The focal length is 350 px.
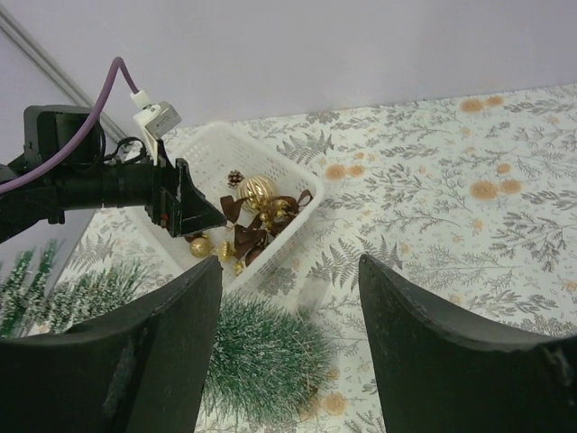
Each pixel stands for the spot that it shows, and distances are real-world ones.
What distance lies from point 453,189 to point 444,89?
9.17 inches

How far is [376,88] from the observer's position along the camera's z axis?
2.380ft

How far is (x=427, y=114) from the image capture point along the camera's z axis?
704 mm

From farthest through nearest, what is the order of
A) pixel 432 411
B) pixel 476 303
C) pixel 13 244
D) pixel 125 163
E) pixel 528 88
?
pixel 13 244, pixel 528 88, pixel 476 303, pixel 125 163, pixel 432 411

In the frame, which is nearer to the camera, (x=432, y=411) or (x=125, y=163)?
(x=432, y=411)

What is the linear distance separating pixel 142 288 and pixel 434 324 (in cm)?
70.8

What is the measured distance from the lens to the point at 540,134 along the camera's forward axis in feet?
1.965

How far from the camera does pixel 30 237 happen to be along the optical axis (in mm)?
803

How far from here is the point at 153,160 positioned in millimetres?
435

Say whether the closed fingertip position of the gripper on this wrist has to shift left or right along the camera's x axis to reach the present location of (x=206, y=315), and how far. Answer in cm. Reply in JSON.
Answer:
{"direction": "left", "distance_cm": 2.8}

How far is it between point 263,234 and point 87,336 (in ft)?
1.767

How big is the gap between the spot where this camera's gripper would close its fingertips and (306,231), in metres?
0.476

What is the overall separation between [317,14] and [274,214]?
0.360 m

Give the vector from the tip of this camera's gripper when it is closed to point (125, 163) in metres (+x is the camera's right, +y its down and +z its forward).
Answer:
(-0.208, -0.091, 0.293)

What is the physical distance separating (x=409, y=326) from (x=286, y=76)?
0.734 metres

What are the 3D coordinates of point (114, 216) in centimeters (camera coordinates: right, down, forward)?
(-42.5, -1.0, 84.2)

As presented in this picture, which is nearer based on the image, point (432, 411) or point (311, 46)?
point (432, 411)

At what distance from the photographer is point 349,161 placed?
27.62 inches

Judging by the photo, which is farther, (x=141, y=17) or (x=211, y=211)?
(x=141, y=17)

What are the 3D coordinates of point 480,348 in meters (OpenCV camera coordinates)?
(0.029, 0.020, 0.054)

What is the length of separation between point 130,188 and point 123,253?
1.277ft

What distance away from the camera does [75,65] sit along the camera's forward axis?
826 millimetres

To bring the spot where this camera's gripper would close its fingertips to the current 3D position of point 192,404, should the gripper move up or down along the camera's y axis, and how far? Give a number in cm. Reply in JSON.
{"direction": "down", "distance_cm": 3.7}

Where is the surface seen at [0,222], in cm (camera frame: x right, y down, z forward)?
(-28.7, 0.2, 34.3)

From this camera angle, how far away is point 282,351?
1.196ft

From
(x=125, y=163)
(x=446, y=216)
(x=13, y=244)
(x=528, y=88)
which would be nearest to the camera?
(x=125, y=163)

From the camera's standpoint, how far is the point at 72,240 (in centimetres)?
87.1
